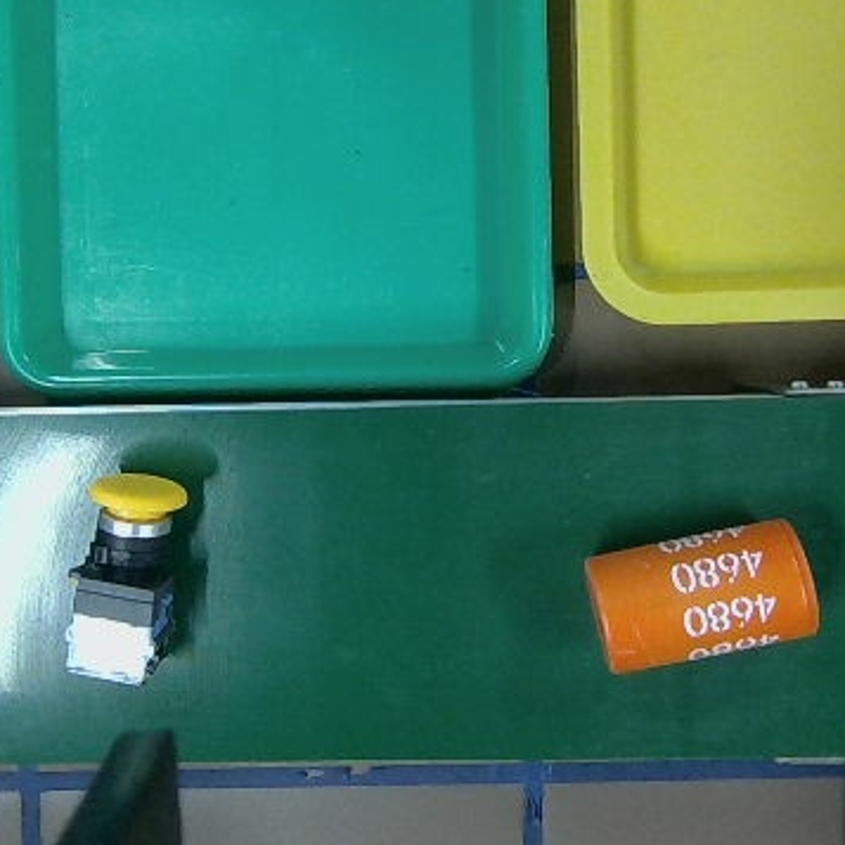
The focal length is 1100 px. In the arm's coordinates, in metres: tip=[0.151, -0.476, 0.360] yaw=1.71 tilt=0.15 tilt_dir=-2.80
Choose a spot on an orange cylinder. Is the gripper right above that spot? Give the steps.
Orange cylinder: pixel (720, 590)
Where the gripper would land: (478, 515)
Offset right in the picture ≈ 0.094 m
Offset up in the picture ≈ -0.028 m
Picture right, in the arm's axes = (cos(yaw), sin(yaw)) = (cos(1.71), sin(1.71)) = (-0.139, 0.990)
Picture up, in the arm's axes = (-sin(yaw), cos(yaw)) = (-0.990, -0.139)
Move = offset right × picture right + offset up × picture up = 0.094 × (-0.139, 0.990) + (-0.028) × (-0.990, -0.139) = (0.015, 0.097) m
New position = tip + move = (0.151, -0.476) + (0.015, 0.097) = (0.166, -0.379) m
Length of the move = √(0.015² + 0.097²) = 0.098 m
Lined up (within 0.02 m)? 0.098 ≥ 0.02, so no
